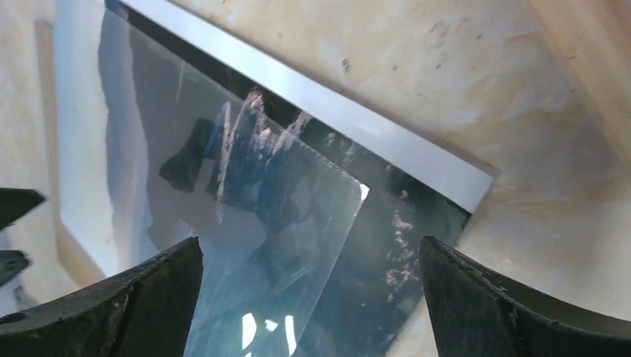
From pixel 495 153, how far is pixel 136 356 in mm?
138

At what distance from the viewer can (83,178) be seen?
39.1cm

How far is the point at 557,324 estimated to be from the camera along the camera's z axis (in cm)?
6.8

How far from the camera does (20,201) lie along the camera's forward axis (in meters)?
0.307

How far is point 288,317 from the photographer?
0.779 feet

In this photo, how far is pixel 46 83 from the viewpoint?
1.319 ft

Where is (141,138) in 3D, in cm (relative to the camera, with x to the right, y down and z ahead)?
(-13.8, -3.2, 30.4)

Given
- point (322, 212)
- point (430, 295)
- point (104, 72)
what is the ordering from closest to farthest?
point (430, 295)
point (322, 212)
point (104, 72)

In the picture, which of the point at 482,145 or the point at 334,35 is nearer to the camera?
the point at 482,145

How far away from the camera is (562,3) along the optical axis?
0.125 meters

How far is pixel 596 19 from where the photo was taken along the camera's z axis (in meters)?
0.120

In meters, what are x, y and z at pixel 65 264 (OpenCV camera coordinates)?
(-0.324, 0.111, 0.488)

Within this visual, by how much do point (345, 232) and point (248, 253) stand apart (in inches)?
3.25

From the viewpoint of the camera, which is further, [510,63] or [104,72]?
[104,72]

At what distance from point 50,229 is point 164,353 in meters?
0.495

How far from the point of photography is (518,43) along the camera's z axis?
13.6 centimetres

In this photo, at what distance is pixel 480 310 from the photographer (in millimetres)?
92

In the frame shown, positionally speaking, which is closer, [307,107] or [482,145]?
[482,145]

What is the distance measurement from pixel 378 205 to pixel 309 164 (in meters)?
0.044

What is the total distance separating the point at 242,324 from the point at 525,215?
0.668 ft

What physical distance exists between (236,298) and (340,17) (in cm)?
19.5

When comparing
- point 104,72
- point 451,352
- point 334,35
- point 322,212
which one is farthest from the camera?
point 104,72

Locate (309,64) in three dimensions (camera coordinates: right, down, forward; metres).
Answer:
(-0.003, -0.057, 0.194)
